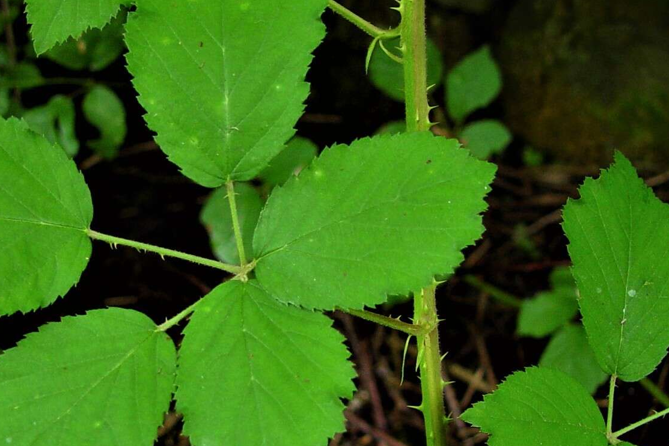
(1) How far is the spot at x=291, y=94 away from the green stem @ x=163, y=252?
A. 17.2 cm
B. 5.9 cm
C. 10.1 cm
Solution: B
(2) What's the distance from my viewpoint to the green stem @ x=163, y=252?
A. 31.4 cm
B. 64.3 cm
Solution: A
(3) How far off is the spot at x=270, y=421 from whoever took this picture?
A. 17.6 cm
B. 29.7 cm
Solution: B
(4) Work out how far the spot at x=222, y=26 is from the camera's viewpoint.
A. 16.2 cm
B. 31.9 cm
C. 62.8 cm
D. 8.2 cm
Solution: B
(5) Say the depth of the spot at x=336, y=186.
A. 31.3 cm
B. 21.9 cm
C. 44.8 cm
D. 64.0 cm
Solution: A
